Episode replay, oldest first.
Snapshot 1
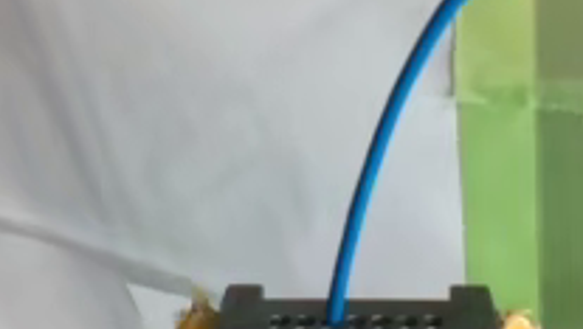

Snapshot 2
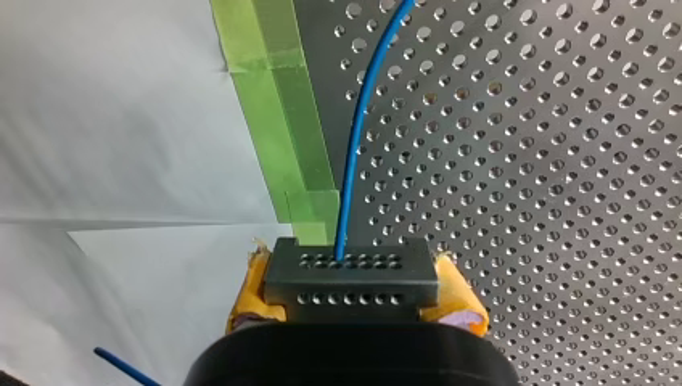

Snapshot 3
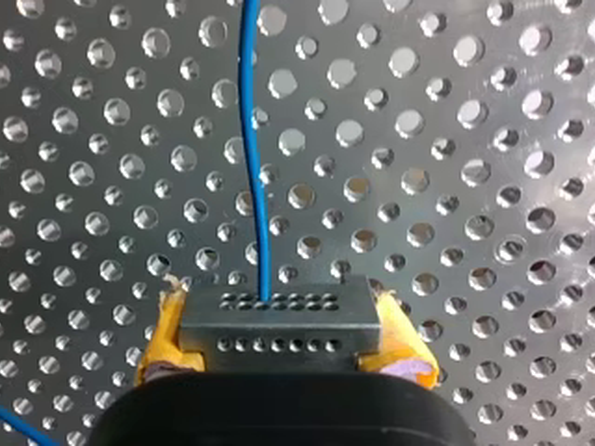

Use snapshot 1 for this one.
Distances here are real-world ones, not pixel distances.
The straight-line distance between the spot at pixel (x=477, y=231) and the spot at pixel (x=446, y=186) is 2.1 centimetres.
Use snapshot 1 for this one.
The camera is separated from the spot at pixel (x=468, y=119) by 29.4 centimetres.
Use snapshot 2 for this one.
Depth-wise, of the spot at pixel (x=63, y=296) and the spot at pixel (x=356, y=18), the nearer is the spot at pixel (x=356, y=18).
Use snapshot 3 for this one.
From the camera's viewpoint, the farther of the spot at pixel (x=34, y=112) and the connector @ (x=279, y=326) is the spot at pixel (x=34, y=112).
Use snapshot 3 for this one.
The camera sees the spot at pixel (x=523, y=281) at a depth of 20.7 centimetres.
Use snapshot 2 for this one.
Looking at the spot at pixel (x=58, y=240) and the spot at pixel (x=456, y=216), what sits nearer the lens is the spot at pixel (x=456, y=216).
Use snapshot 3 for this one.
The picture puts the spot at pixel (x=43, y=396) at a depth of 24.3 centimetres.
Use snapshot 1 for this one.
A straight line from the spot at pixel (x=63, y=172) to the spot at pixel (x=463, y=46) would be 22.8 centimetres long.
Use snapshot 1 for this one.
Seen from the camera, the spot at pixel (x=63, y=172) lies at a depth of 42.9 centimetres.
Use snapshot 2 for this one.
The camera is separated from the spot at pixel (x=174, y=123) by 34.1 centimetres.
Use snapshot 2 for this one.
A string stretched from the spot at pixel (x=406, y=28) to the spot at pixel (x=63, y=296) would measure 40.0 centimetres.
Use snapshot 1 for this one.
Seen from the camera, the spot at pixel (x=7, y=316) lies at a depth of 50.6 centimetres.
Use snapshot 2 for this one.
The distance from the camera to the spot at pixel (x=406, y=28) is 29.3 centimetres.
